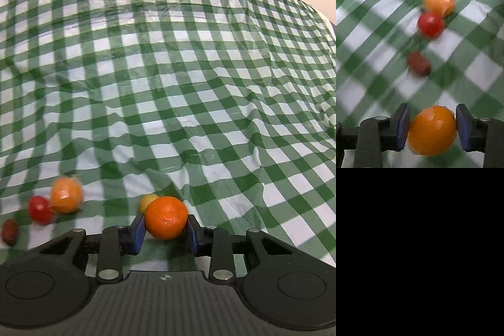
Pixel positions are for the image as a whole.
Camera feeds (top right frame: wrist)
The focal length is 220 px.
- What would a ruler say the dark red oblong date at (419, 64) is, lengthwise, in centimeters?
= 3.2
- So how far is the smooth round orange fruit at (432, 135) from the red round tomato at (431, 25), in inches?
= 5.9
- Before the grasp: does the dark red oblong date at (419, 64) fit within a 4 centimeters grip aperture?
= Yes.
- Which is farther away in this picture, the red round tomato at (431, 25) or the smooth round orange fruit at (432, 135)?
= red round tomato
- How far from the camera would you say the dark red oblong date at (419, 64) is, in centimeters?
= 23.9
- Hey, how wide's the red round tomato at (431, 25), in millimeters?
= 32
